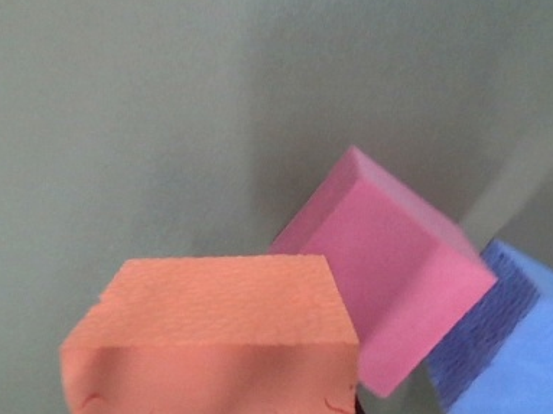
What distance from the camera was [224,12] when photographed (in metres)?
0.224

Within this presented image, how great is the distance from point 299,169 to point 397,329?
0.271 feet

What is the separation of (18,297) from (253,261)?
6.43 inches

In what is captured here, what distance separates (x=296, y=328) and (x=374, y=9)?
0.151 metres

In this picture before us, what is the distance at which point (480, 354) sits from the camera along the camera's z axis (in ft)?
0.690

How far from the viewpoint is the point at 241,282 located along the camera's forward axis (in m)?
0.143

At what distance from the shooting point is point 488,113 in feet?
0.754

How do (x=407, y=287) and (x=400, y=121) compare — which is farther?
(x=400, y=121)

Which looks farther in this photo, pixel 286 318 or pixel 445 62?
pixel 445 62

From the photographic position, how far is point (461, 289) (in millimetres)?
186

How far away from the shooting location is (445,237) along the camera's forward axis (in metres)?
0.193

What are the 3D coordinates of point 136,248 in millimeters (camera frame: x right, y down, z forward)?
(-64, 19, 256)

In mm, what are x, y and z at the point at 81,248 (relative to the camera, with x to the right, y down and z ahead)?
(-91, 19, 258)

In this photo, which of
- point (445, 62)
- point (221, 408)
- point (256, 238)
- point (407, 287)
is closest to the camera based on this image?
point (221, 408)

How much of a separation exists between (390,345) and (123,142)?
0.456 feet

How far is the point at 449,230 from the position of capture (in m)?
0.216

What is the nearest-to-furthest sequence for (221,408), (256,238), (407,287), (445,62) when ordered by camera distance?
(221,408) < (407,287) < (445,62) < (256,238)

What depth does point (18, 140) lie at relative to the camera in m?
0.245

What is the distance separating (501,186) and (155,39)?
158 mm

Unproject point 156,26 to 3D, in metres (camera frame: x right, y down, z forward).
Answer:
(-0.049, -0.075, 0.227)

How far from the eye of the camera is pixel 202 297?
13.3 cm

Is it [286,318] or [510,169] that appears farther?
[510,169]

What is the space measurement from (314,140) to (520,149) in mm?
86
